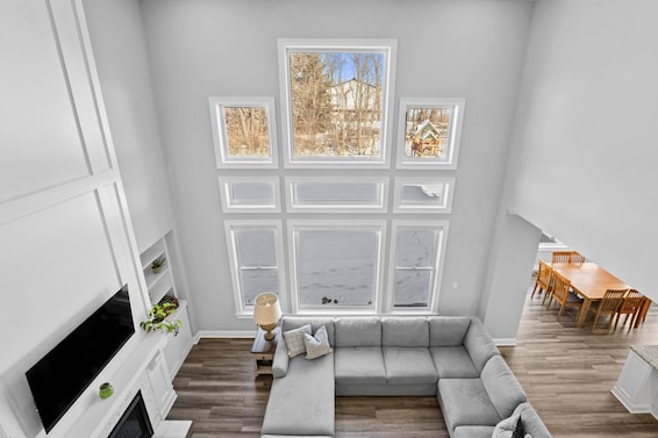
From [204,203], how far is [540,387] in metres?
5.76

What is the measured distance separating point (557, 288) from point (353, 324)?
4363 millimetres

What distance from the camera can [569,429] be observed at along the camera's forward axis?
13.8 ft

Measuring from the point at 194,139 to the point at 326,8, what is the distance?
2.51m

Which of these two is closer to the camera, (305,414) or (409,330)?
(305,414)

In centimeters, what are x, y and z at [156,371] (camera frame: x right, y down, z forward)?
(-220, 194, 431)

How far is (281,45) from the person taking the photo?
4170 mm

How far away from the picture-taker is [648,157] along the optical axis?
2.45m

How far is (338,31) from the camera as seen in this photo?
13.5 feet

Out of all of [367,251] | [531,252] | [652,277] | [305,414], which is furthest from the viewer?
[367,251]

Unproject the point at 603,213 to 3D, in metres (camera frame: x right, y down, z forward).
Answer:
(2.56, -0.06, 2.93)

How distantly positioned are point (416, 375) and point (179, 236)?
161 inches

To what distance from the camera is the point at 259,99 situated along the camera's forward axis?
4.44 meters

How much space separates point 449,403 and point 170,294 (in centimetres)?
438

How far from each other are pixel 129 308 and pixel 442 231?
4292 millimetres

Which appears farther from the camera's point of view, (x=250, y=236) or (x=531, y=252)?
(x=250, y=236)

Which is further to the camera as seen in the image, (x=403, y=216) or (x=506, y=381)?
(x=403, y=216)

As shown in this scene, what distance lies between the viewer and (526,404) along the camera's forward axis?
365 cm

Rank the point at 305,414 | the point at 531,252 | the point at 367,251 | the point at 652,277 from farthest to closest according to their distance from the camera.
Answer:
the point at 367,251, the point at 531,252, the point at 305,414, the point at 652,277

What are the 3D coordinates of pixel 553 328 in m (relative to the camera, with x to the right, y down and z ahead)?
(4.21, 2.03, 5.99)

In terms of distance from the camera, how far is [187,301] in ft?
18.1

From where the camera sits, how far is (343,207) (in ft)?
16.4

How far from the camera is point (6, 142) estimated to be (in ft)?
7.56
